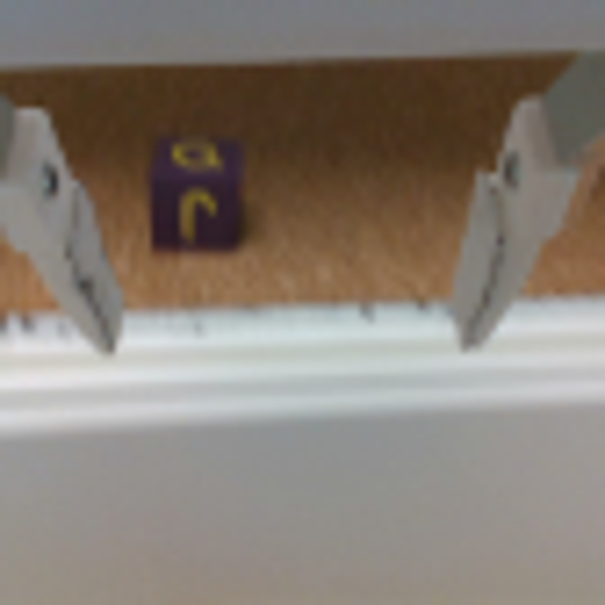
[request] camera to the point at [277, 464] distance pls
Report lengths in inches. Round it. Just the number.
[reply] 11
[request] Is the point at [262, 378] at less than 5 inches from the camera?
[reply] No
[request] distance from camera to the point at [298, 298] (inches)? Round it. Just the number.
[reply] 11
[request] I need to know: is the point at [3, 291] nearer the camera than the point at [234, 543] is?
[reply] Yes
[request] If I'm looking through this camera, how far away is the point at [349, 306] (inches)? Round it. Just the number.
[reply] 11
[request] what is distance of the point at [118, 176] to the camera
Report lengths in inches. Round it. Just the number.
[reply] 13
